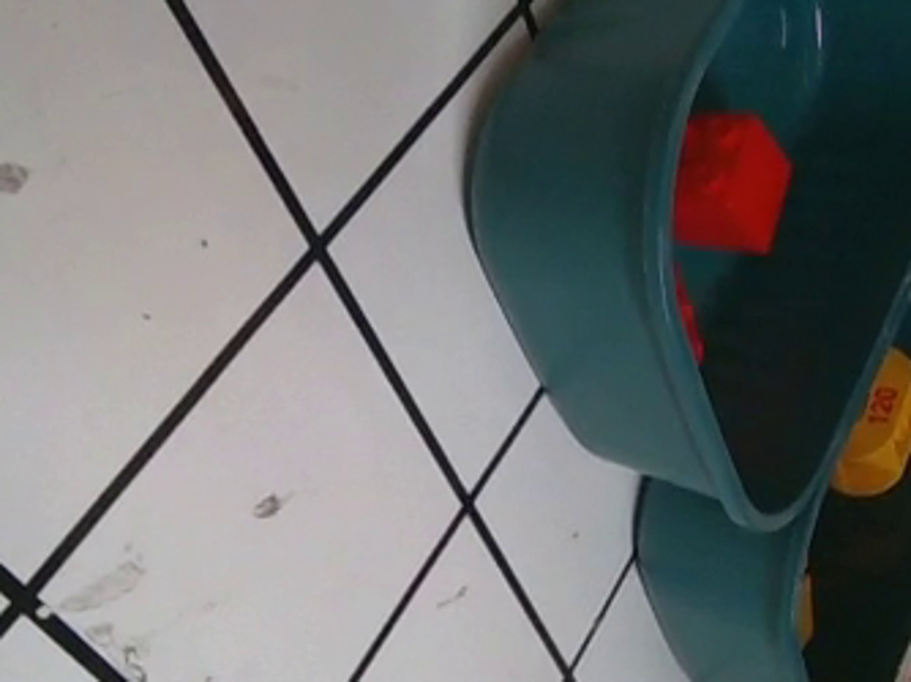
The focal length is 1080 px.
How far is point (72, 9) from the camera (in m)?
0.194
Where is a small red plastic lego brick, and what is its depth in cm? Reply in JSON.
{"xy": [735, 173], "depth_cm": 33.5}
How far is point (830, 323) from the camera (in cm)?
37.2
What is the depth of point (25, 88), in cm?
19.0
